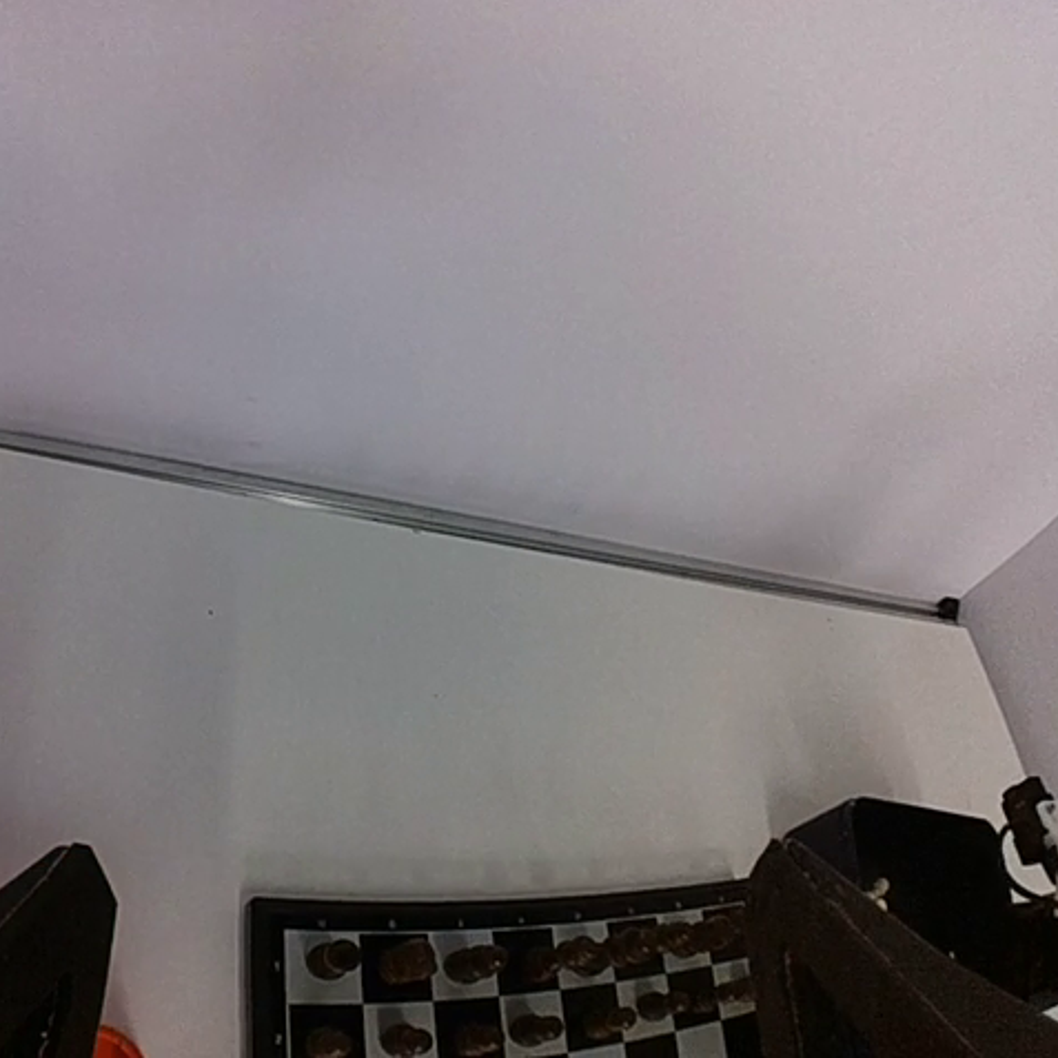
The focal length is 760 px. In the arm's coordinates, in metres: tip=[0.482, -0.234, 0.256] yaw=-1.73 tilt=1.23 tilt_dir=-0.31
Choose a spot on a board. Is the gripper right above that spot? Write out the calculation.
Board: pixel (293, 1003)
Going straight down, the gripper lands at: (197, 1012)
Gap right in the image ~ 0.037 m
Gap up in the image ~ 0.009 m
Image right, in the arm's axes = (cos(yaw), sin(yaw)) = (cos(-1.73), sin(-1.73)) = (-0.159, -0.987)
Image up, in the arm's axes = (-sin(yaw), cos(yaw)) = (0.987, -0.159)
Move = gap right * image right + gap up * image up = 0.037 * (-0.159, -0.987) + 0.009 * (0.987, -0.159) = (0.003, -0.038) m
Target = tip + move = (0.482, -0.234) + (0.003, -0.038) = (0.485, -0.272) m
Length of the move = sqrt(0.003**2 + (-0.038)**2) = 0.038 m
Lined up (within 0.02 m)? 0.038 >= 0.02, so no
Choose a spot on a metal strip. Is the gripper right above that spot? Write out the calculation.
Metal strip: pixel (178, 471)
Going straight down, the gripper lands at: (197, 1012)
Gap right in the image ~ -0.062 m
Gap up in the image ~ 0.299 m
Image right, in the arm's axes = (cos(yaw), sin(yaw)) = (cos(-1.73), sin(-1.73)) = (-0.159, -0.987)
Image up, in the arm's axes = (-sin(yaw), cos(yaw)) = (0.987, -0.159)
Move = gap right * image right + gap up * image up = -0.062 * (-0.159, -0.987) + 0.299 * (0.987, -0.159) = (0.305, 0.014) m
Target = tip + move = (0.482, -0.234) + (0.305, 0.014) = (0.787, -0.220) m
Length of the move = sqrt(0.305**2 + 0.014**2) = 0.305 m
Lined up (within 0.02 m)? 0.305 >= 0.02, so no
